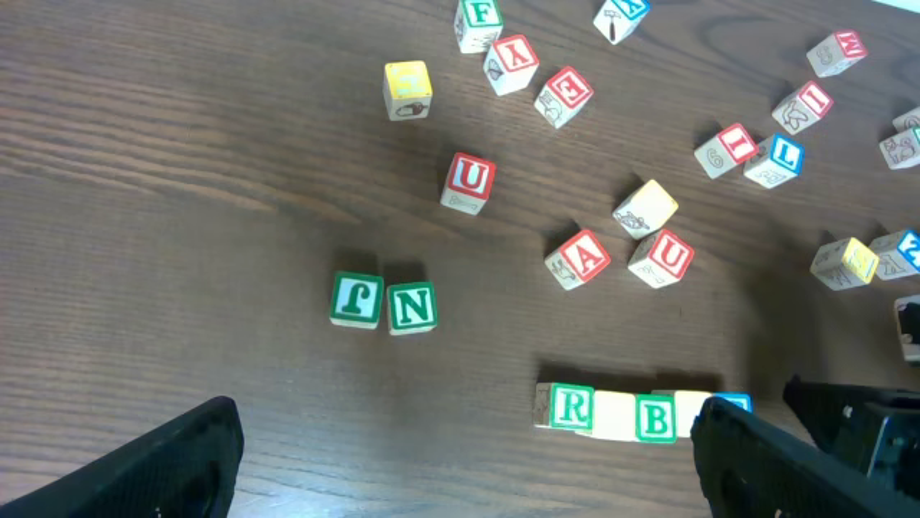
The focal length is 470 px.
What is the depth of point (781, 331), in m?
0.385
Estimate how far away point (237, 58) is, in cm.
35.0
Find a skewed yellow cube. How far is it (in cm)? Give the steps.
Location: (407, 84)
Edge pixels: (405, 61), (410, 119)
Apparent span = √((410 − 405)² + (119 − 61)²) = 58 px
True span ≈ 4.1 cm
Distance = focal length × true span / apparent span = 470 × 4.1 / 58 = 33.2 cm
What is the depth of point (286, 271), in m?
0.317
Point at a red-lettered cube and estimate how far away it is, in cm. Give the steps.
Location: (663, 258)
Edge pixels: (640, 243), (683, 275)
Apparent span = √((683 − 640)² + (275 − 243)²) = 54 px
True span ≈ 3.8 cm
Distance = focal length × true span / apparent span = 470 × 3.8 / 54 = 33.1 cm
